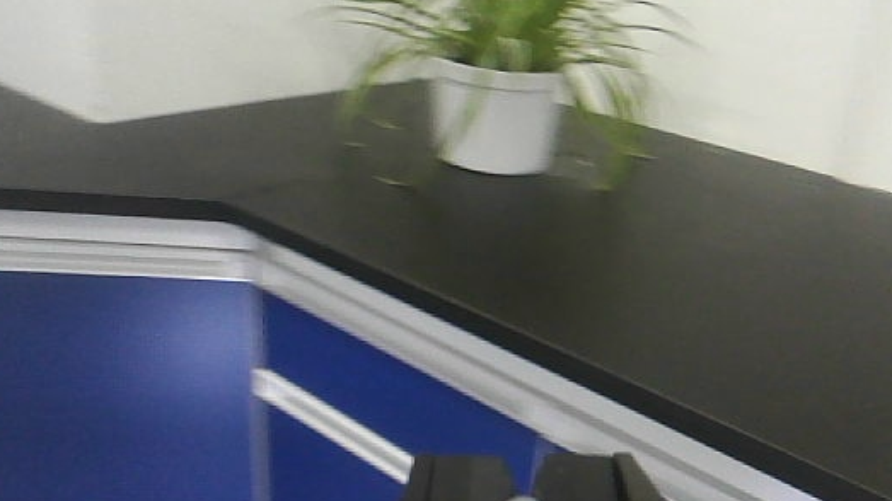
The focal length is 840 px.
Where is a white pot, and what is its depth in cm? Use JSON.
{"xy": [493, 116], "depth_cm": 101.4}
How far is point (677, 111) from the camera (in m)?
1.303
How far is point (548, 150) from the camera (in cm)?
107.7
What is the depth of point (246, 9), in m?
1.219
